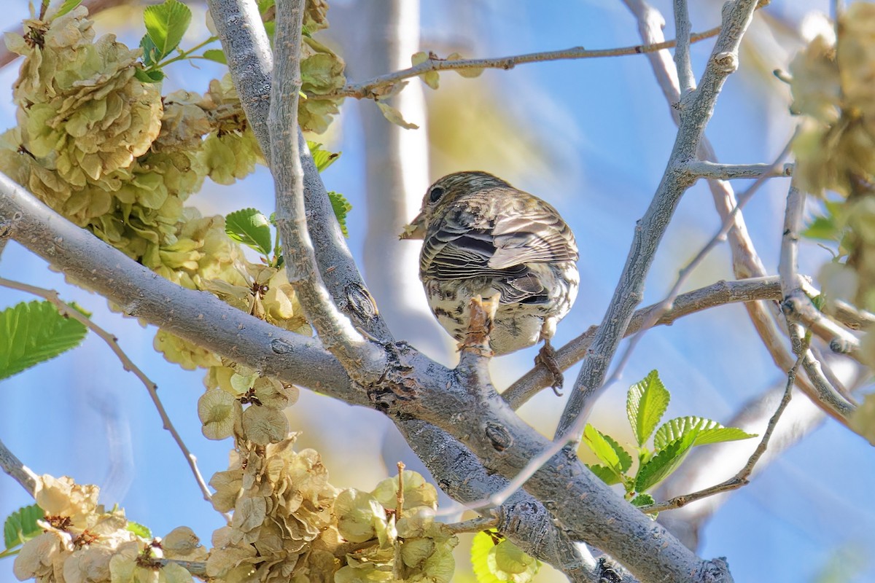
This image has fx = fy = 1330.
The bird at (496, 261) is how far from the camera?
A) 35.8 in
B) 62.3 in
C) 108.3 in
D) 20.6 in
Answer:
D
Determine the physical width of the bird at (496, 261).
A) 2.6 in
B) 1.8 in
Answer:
A
